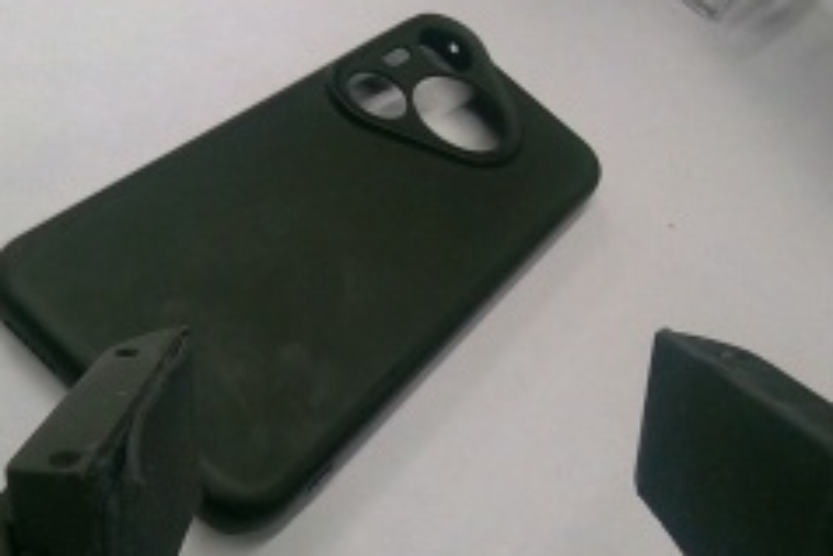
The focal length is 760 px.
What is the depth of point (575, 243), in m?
0.223
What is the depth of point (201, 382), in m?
0.151
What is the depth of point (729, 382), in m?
0.088
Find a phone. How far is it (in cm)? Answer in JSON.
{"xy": [320, 236], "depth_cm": 17.8}
